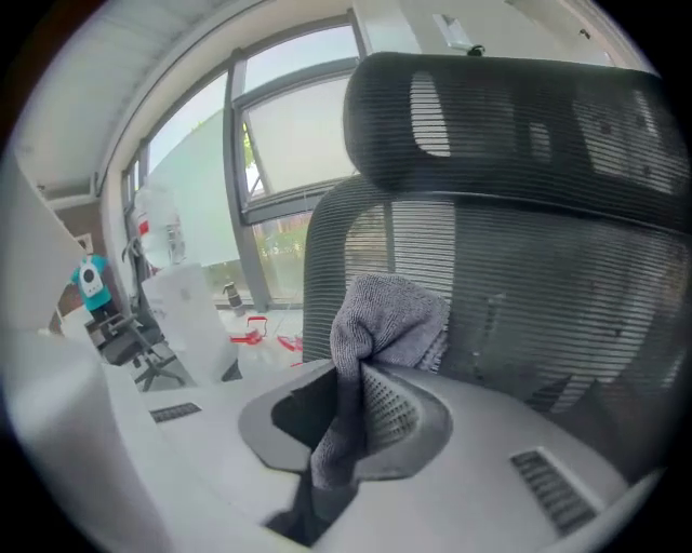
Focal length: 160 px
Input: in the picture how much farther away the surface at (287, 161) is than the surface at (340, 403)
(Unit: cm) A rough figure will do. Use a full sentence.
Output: The distance from the camera to the surface at (287, 161) exceeds that to the surface at (340, 403) by 80 cm.
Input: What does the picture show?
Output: A fisheye view from a gripper holding a grey cloth in front of a black mesh office chair.
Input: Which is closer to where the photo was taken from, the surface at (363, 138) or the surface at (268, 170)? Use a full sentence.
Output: The surface at (363, 138) and the surface at (268, 170) differ in depth, and the closer of them is the surface at (363, 138).
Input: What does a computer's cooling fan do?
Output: Moves air to carry heat away
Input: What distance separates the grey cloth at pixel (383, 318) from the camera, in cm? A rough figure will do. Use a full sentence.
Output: Seen from the camera, the grey cloth at pixel (383, 318) lies at a depth of 10 cm.
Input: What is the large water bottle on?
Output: The large water bottle is upside down on top of a white water dispenser.
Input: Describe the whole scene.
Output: A gripper holds a grey cloth in a bright indoor room, with a black mesh office chair close behind it. To the left are large windows, a white water dispenser with a bottle on top, and another office chair. A person in a teal top stands further back, and some red items are on the floor.
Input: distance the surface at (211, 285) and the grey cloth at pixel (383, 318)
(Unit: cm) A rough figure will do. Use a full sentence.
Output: As the crow flies, the surface at (211, 285) to the grey cloth at pixel (383, 318) is 177 cm.
